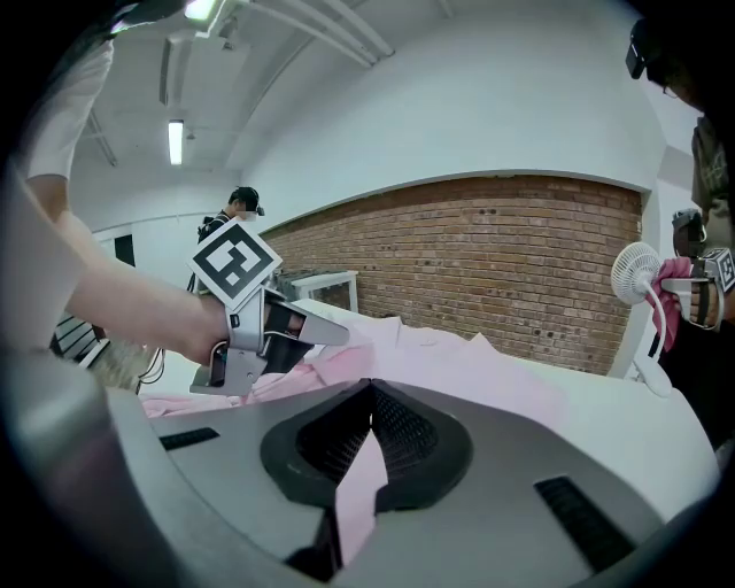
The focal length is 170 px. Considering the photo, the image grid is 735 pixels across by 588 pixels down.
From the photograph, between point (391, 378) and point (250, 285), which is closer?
point (250, 285)

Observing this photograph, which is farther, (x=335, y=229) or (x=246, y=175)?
(x=246, y=175)

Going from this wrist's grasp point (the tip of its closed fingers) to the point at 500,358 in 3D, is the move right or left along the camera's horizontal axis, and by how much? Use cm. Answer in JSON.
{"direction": "right", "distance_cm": 23.9}

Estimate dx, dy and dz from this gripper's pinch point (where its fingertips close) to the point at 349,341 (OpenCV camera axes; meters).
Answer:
(-0.023, 0.009, 0.124)

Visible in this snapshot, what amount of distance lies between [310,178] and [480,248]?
1.832 metres

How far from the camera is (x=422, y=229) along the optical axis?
49.09 inches

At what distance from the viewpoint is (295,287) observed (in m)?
1.232

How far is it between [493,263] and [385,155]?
44.21 inches

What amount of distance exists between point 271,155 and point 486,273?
3.260m

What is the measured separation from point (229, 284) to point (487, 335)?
4.718 ft

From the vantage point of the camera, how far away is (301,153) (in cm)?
164.6

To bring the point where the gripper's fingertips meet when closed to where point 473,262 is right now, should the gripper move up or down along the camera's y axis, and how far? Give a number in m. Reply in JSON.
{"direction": "up", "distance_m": 0.285}

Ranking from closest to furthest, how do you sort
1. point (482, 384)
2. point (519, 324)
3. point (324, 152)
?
1. point (482, 384)
2. point (519, 324)
3. point (324, 152)

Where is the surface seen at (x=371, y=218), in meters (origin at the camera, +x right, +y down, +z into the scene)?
(0.001, -0.698, 1.486)

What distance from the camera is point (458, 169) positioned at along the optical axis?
2.875 ft

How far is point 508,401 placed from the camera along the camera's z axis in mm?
180

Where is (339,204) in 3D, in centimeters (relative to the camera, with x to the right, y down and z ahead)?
(-33.3, -94.8, 166.7)

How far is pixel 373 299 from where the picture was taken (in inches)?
66.54

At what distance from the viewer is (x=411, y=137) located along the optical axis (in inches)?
38.01

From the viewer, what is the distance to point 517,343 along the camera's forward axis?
100.1cm

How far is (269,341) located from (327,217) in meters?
1.927

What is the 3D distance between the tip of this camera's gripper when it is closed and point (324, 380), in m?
0.182

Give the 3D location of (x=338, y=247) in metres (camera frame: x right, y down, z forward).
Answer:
(-0.359, -0.527, 1.822)

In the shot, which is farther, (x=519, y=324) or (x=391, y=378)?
(x=519, y=324)

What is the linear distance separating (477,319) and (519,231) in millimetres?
671

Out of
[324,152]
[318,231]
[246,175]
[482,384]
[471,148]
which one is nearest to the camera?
[482,384]

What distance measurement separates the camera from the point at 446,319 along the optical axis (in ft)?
4.276
